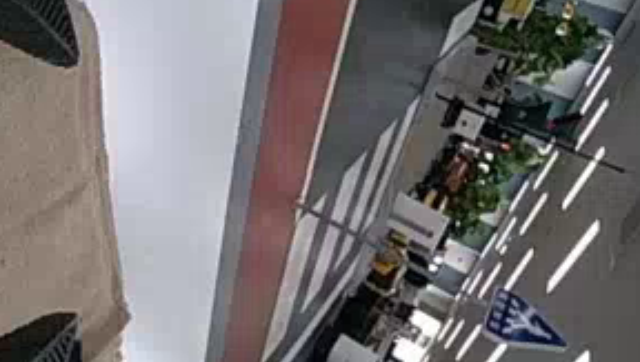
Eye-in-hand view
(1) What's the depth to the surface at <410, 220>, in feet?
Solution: 25.7 ft.
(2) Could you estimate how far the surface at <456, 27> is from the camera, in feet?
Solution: 22.4 ft.
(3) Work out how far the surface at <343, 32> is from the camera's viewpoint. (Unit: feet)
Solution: 10.3 ft.
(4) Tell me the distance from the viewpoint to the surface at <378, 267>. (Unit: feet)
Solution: 29.1 ft.
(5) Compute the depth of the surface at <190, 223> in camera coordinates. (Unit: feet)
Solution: 1.9 ft.
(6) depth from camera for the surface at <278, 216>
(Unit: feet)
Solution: 11.9 ft.
